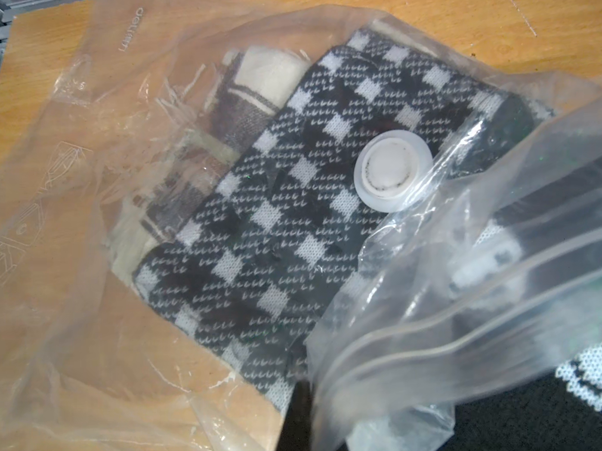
1. Compute the depth of the black-and-white checked scarf at pixel x=284, y=192 in camera coordinates. Answer in a sentence.
It's 19.3 centimeters away.
2. Compute the depth of point x=131, y=88 in camera coordinates. Answer in a sentence.
It's 32.0 centimeters away.
3. Compute the depth of point x=87, y=81 in camera coordinates. Answer in a sentence.
It's 33.4 centimeters away.
4. Compute the depth of point x=409, y=24 in camera coordinates. Answer in a sentence.
It's 30.1 centimeters away.
5. Compute the depth of point x=91, y=65 in camera coordinates. Answer in a sentence.
It's 34.0 centimeters away.
6. Compute the depth of point x=73, y=179 in camera coordinates. Answer in a sentence.
It's 30.1 centimeters away.
7. Estimate depth: point x=289, y=135. Answer in a sentence.
That's 20.3 centimeters.
